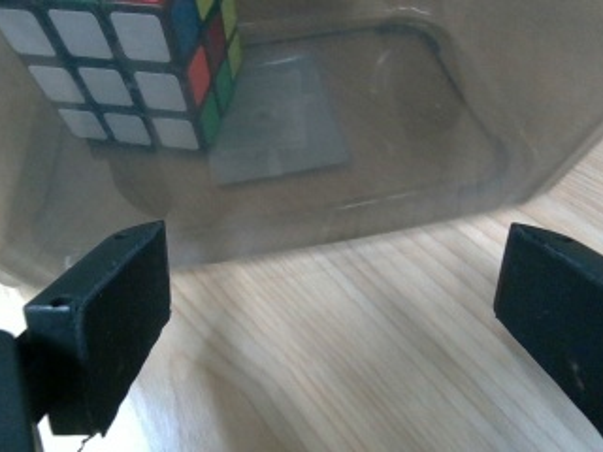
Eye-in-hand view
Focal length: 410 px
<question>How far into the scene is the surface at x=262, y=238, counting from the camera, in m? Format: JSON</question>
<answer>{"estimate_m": 0.132}</answer>
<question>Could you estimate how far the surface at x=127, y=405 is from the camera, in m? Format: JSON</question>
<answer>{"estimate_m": 0.109}</answer>
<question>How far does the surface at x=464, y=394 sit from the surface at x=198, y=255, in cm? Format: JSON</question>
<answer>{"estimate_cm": 8.6}</answer>
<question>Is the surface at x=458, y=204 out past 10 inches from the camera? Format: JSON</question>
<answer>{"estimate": false}</answer>
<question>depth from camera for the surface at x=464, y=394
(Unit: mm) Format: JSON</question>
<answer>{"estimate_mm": 109}</answer>
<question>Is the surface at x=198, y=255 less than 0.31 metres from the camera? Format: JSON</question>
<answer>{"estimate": true}</answer>
